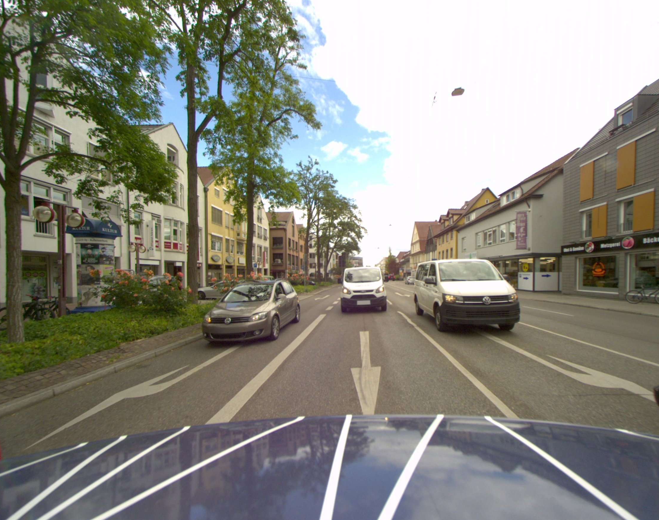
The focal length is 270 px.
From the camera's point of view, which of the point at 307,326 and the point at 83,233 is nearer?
the point at 307,326

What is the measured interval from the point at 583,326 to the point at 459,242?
3240cm

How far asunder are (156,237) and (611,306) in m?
31.5

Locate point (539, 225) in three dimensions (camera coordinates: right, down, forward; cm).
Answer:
(1734, -281, 2111)

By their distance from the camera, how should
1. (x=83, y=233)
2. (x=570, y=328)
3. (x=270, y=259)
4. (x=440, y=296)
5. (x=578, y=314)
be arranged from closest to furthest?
(x=440, y=296) < (x=570, y=328) < (x=578, y=314) < (x=83, y=233) < (x=270, y=259)

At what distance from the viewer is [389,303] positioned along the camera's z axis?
15.0 m

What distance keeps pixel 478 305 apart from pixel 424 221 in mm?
66774

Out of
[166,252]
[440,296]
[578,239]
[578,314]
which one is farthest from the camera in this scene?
[166,252]

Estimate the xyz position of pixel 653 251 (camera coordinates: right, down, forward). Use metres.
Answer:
(15.40, -0.41, 11.69)

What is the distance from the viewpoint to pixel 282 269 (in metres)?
61.0

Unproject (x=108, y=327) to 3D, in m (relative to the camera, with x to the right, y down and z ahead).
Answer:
(-5.46, 1.72, 7.10)

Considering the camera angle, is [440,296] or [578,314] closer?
[440,296]

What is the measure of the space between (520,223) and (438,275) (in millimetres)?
18861

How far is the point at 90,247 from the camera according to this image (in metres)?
11.9

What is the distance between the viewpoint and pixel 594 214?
1509 centimetres

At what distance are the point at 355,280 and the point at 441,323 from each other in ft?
21.5

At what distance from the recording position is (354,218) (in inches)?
1855

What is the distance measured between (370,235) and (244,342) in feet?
141

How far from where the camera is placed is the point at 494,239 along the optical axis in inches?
1182

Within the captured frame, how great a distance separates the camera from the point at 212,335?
619 cm

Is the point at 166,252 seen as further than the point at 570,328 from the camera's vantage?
Yes

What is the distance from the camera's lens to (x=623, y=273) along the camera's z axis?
43.0 ft

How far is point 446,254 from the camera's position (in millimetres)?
43839
